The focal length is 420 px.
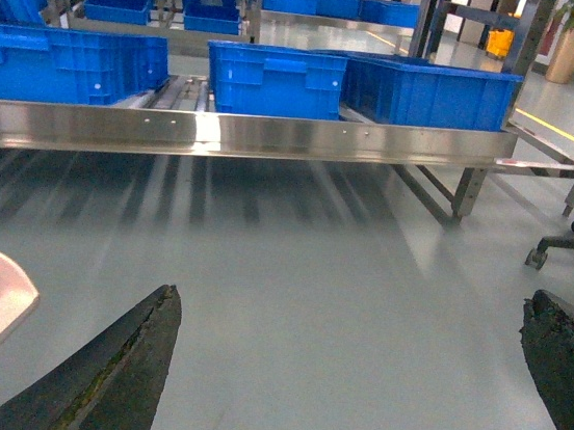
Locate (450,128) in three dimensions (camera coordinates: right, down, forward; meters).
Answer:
(0.456, -0.242, 1.152)

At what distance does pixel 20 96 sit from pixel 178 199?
47.3 centimetres

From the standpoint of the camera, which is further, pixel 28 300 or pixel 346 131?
pixel 346 131

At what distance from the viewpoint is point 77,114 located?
0.932 metres

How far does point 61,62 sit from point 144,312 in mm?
1057

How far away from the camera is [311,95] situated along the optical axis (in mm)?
1078

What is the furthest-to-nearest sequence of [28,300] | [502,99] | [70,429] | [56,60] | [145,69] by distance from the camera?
[145,69] → [502,99] → [56,60] → [28,300] → [70,429]

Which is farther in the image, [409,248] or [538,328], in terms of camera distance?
[409,248]

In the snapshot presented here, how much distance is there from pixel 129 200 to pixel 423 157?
85.7 centimetres

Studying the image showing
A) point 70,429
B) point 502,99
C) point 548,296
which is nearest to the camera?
point 70,429

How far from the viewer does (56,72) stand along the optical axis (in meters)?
0.966

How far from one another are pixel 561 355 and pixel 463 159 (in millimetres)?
1192

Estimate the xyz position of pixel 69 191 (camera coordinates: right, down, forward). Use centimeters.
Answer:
(-64.8, -6.9, 125.2)

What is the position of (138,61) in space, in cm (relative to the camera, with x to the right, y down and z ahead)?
(-45.2, -47.0, 129.2)

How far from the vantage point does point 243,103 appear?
105.8cm

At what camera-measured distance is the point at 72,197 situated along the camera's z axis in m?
1.223

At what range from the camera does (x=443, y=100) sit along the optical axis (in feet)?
3.653

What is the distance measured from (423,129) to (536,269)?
52.6cm

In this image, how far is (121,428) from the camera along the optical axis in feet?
0.257

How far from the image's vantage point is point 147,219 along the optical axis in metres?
1.160

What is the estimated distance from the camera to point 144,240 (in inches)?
42.28

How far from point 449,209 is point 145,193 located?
3.368ft
